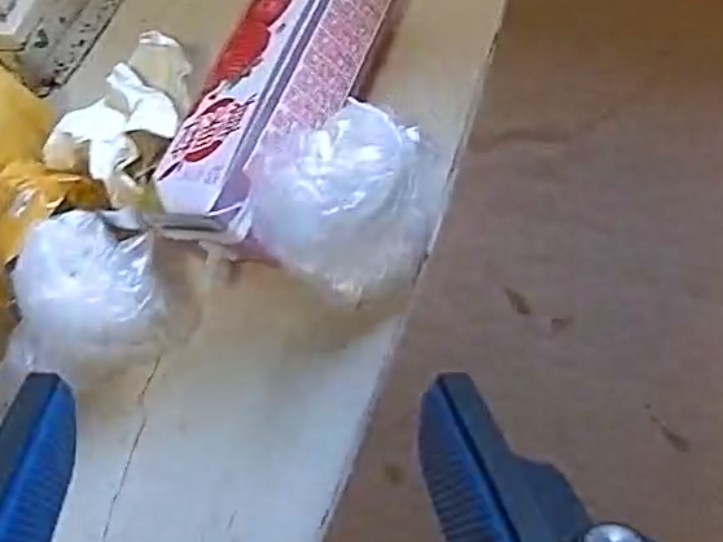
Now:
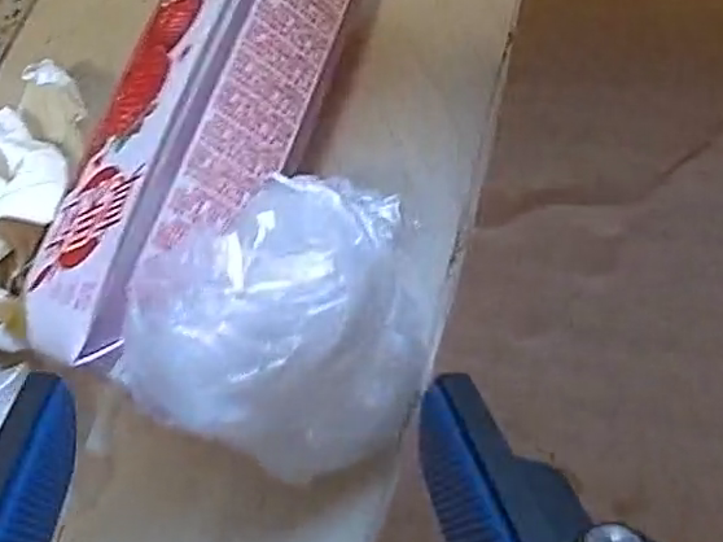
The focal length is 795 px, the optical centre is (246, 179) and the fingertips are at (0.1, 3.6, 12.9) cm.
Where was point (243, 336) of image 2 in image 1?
[331, 188]
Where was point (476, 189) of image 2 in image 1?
[467, 129]
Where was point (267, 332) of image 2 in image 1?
[344, 187]
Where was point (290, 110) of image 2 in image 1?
[348, 72]
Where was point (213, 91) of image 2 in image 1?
[302, 53]
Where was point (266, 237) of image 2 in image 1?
[344, 135]
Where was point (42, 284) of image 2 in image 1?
[171, 173]
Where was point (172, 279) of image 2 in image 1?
[274, 165]
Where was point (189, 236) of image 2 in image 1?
[283, 142]
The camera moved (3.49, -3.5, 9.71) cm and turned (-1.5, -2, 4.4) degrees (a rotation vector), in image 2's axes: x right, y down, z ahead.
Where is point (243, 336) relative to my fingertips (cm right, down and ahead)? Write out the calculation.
Match in image 1: (331, 188)
Lens distortion: small
Without the rotation = (331, 188) rotated by (1.5, 2, -4.4) degrees = (359, 160)
Shift in y = 160 - 336 = -176 px
Pixels from centre = 160 - 179 = -19 px
Depth = (focal length * move down - pixels from centre * move ahead) / shift = (795 * (-3.5) - (-19) * 9.71) / (-176) = (-2782.5 - (-184.49)) / (-176) = -2598.01 / (-176) = 14.8 cm
Right of the camera = (x - centre x) * depth / focal length = (243 - 246) * 14.8 / 795 = -0.1 cm
Down from the camera = (y - centre y) * depth / focal length = (336 - 179) * 14.8 / 795 = 2.9 cm
From the fingertips = (right, down, depth) - fingertips = (-0.1, 2.9, 14.8) - (0.1, 3.6, 12.9) = (-0.2, -0.7, 1.9) cm
Is that point where the fingertips would close? no
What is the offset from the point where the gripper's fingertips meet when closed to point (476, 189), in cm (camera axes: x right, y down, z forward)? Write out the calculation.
Match in image 1: (467, 129)
Lens distortion: small
Without the rotation = (467, 129) rotated by (1.5, 2, -4.4) degrees = (492, 89)
Shift in y = 89 - 189 = -100 px
Pixels from centre = 89 - 179 = -90 px
Depth = (focal length * move down - pixels from centre * move ahead) / shift = (795 * (-3.5) - (-90) * 9.71) / (-100) = (-2782.5 - (-873.9)) / (-100) = -1908.6 / (-100) = 19.1 cm
Right of the camera ~ 5.7 cm
Down from the camera ~ 0.3 cm
From the fingertips = (right, down, depth) - fingertips = (5.7, 0.3, 19.1) - (0.1, 3.6, 12.9) = (5.6, -3.3, 6.2) cm
Is that point where the fingertips would close? no
